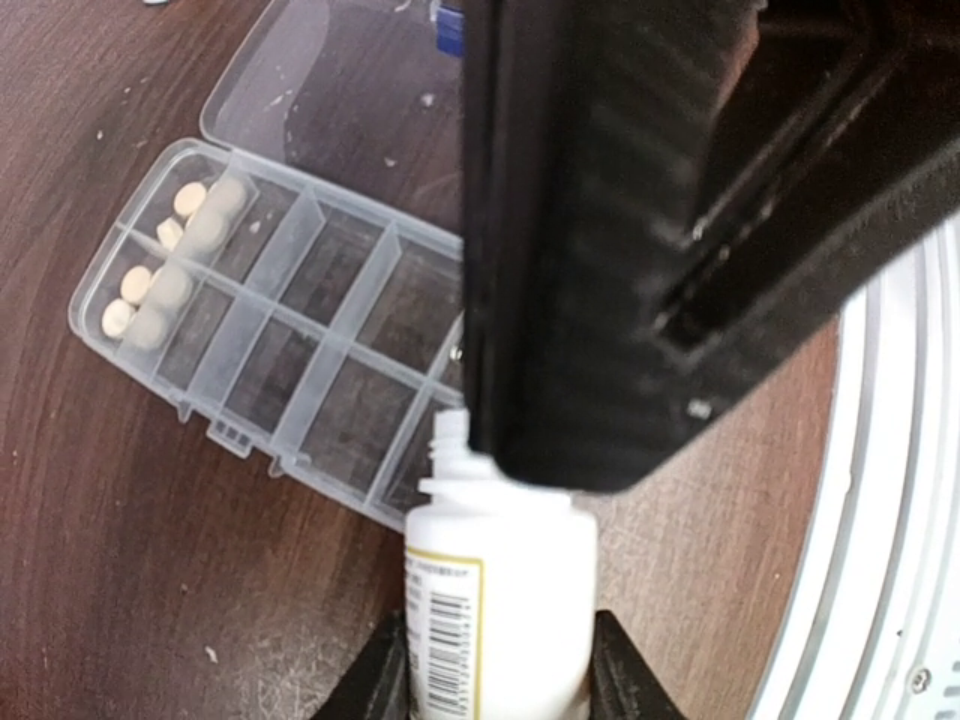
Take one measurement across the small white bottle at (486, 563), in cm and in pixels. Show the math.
True size ≈ 3.0 cm
Edges: (405, 563), (596, 563)
Size in pixels = 596 - 405 = 191 px
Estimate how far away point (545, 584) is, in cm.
6.9
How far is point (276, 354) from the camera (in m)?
0.125
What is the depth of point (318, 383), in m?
0.123
